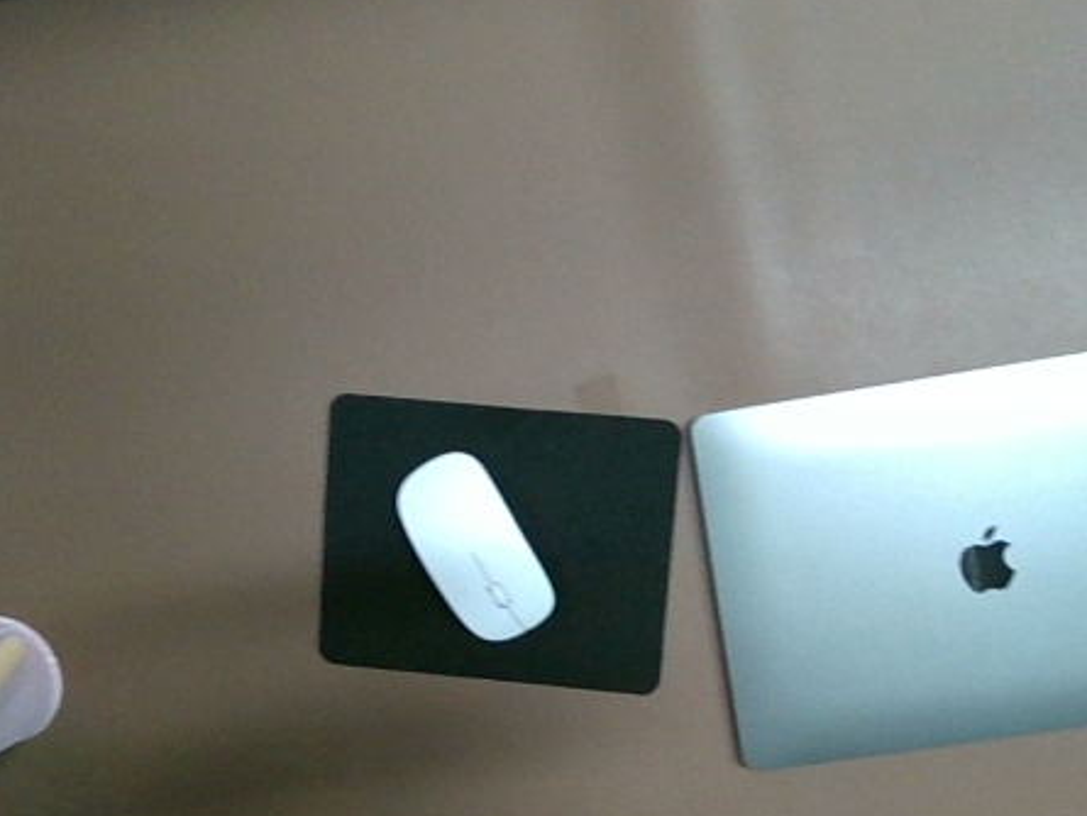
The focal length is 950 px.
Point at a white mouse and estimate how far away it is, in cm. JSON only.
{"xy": [465, 536], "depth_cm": 53.0}
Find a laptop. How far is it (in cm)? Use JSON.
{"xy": [1002, 550], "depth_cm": 53.0}
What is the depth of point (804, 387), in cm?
53.3
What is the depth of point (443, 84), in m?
0.53
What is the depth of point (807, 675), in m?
0.55
